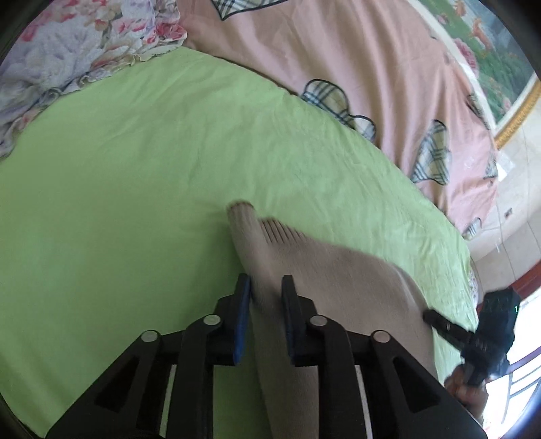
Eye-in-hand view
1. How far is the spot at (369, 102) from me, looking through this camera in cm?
34.5 centimeters
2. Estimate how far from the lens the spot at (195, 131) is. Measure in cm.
20.4 centimeters
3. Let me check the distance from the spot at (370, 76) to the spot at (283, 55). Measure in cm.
17.6 centimeters
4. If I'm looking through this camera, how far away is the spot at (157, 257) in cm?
13.7 centimeters
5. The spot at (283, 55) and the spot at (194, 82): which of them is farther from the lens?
the spot at (283, 55)
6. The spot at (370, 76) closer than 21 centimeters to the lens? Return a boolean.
false
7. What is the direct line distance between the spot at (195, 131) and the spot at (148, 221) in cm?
11.8 centimeters
